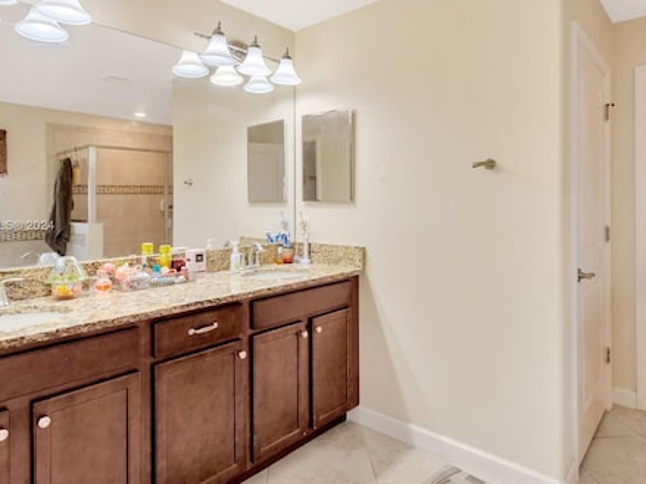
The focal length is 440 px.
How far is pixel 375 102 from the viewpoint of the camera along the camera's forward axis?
2412 millimetres

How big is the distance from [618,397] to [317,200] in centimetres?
225

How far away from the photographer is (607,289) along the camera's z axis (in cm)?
261

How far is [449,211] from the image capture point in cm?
214

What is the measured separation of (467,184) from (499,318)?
25.2 inches

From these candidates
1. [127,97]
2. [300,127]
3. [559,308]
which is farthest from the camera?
[300,127]

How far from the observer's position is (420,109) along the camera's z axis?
2225mm

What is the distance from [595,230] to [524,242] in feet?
2.43

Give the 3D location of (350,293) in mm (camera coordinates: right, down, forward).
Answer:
(161, 289, 2504)

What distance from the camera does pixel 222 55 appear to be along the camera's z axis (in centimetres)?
231

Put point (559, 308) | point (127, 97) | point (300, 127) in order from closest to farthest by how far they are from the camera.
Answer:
point (559, 308) < point (127, 97) < point (300, 127)

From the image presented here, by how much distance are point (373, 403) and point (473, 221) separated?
119cm

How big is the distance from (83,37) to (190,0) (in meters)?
0.61

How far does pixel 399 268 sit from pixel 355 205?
46cm

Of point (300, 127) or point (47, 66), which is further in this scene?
point (300, 127)

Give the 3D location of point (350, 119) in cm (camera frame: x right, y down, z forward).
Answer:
(16, -71, 252)

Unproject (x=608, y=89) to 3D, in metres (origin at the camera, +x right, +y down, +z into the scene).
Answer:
(1.70, -0.91, 2.53)

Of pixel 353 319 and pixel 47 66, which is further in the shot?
pixel 353 319

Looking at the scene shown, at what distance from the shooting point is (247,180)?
9.04ft

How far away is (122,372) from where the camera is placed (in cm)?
155

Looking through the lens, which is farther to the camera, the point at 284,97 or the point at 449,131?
the point at 284,97

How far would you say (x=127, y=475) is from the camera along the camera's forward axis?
157 cm

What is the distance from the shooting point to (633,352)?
269 centimetres
